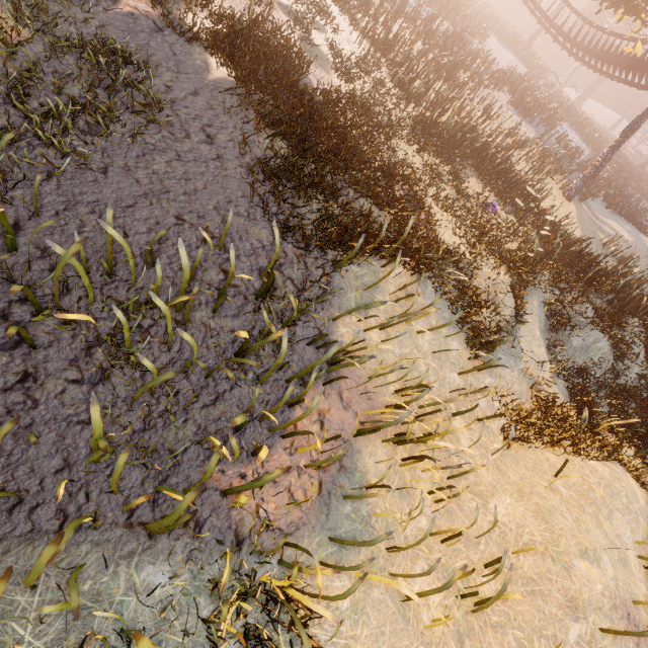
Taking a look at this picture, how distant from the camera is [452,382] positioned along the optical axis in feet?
26.5

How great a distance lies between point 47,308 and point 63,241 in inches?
40.2

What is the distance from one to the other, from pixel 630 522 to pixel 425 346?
19.4ft

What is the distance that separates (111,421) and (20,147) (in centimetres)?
408

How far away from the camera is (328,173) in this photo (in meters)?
7.77

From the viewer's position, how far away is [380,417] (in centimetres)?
607

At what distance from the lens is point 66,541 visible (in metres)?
2.30

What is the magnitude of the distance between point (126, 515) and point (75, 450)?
81cm

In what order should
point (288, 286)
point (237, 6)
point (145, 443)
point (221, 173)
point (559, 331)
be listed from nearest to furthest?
1. point (145, 443)
2. point (288, 286)
3. point (221, 173)
4. point (237, 6)
5. point (559, 331)

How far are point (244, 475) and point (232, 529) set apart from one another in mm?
539

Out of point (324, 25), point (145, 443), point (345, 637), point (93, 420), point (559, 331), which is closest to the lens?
point (93, 420)

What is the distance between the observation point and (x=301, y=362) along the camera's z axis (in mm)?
5125

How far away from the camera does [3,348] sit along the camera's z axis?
3295 mm

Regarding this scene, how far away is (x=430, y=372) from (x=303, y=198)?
492 cm

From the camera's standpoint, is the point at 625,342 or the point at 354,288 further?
the point at 625,342

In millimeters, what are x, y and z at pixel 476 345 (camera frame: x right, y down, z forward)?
(4053, 579, 8617)

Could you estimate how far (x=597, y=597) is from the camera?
553 centimetres

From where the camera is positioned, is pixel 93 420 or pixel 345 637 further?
pixel 345 637

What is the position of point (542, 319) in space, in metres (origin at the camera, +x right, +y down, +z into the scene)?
(7.63, -0.16, 11.34)

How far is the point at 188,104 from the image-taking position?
6688 millimetres

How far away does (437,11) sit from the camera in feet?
87.5

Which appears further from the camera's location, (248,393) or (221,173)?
(221,173)

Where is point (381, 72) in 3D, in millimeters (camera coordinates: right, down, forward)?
(2435, -10708, 13789)
